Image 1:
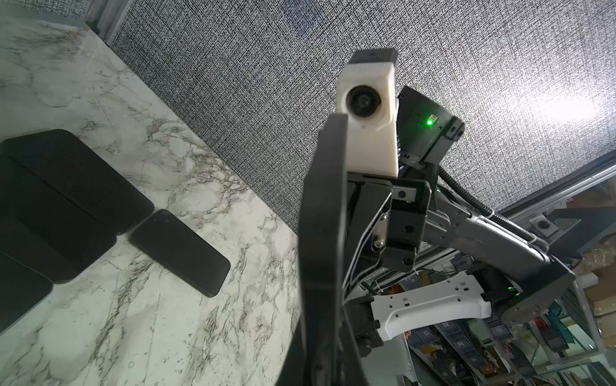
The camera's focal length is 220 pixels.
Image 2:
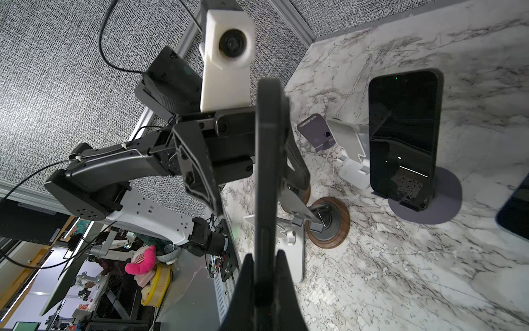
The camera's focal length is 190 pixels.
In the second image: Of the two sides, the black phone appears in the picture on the right.
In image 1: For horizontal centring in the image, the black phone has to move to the right.
